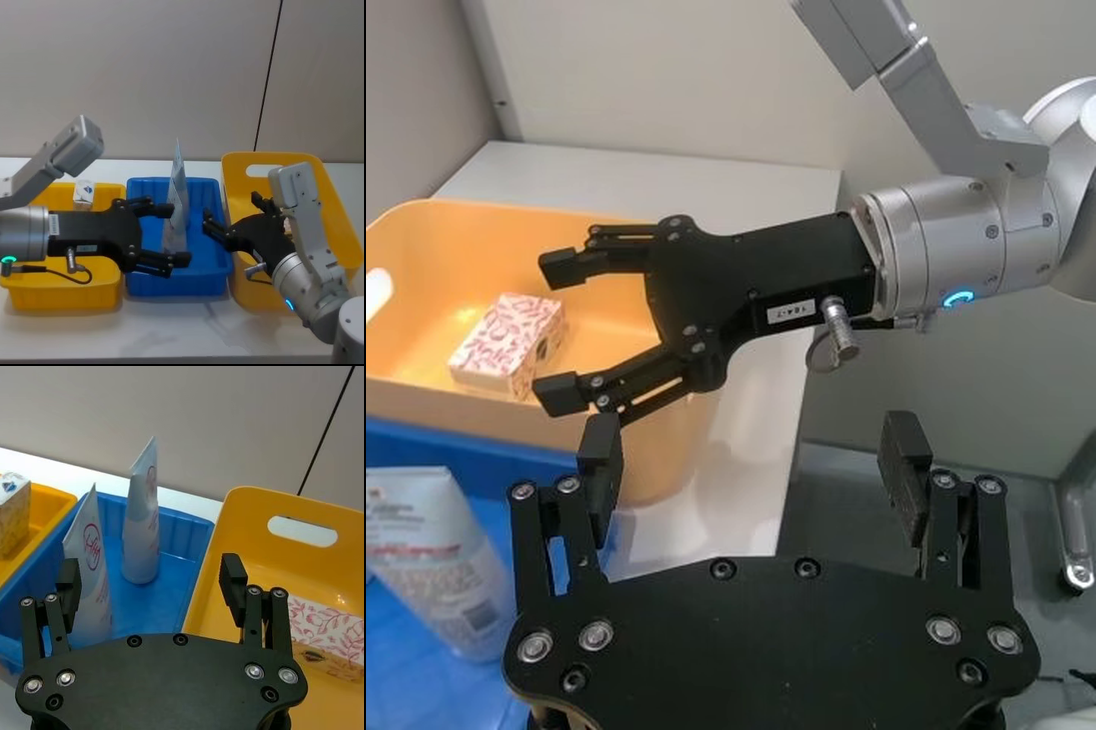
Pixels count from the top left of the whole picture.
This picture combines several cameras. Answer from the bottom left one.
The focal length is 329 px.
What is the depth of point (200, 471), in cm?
55.7
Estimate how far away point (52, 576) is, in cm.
37.0
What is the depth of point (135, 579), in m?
0.40
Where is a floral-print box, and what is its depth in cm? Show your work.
Location: (329, 636)
Edges: (318, 670), (337, 609)
Size in the image = sqrt((337 - 318)^2 + (670 - 609)^2) = 64 px
True size: about 6.9 cm
Depth = focal length * true size / size in the image = 329 * 6.9 / 64 = 35.5 cm
